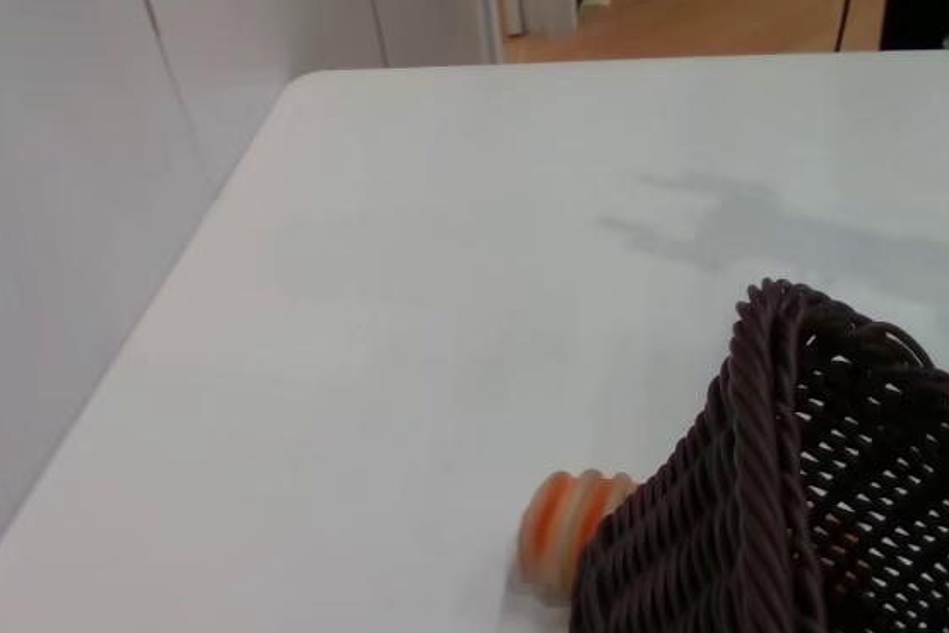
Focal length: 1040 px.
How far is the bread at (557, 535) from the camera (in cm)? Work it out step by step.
Physical size ≈ 6.5 cm
Edges: (529, 584), (597, 470)
Apparent size = √((597 − 529)² + (584 − 470)²) = 133 px
Depth = focal length × physical size / apparent size = 1040 × 6.5 / 133 = 50.8 cm
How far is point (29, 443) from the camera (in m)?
0.562
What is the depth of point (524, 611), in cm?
48.8
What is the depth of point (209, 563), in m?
0.532
